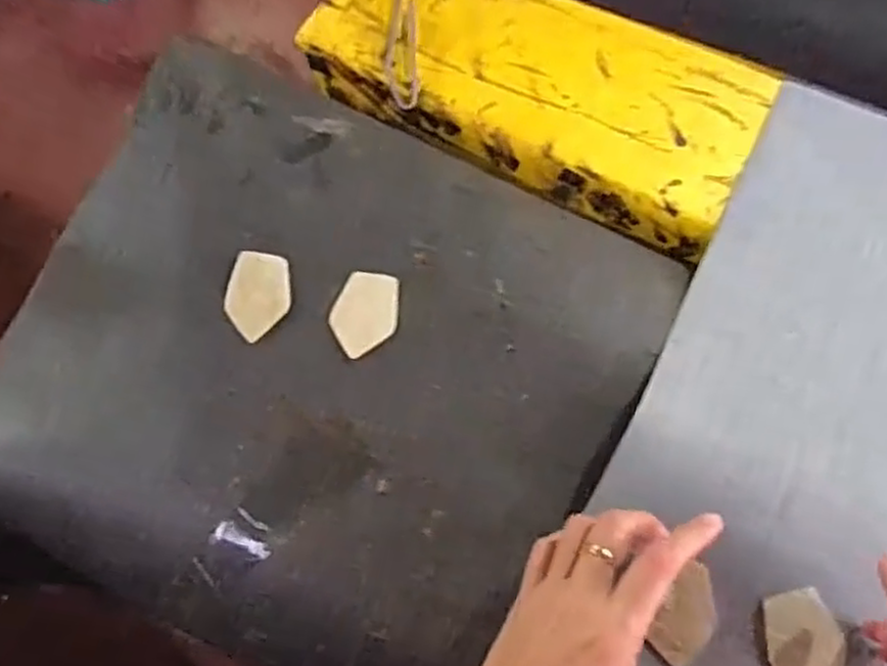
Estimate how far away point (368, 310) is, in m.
0.45
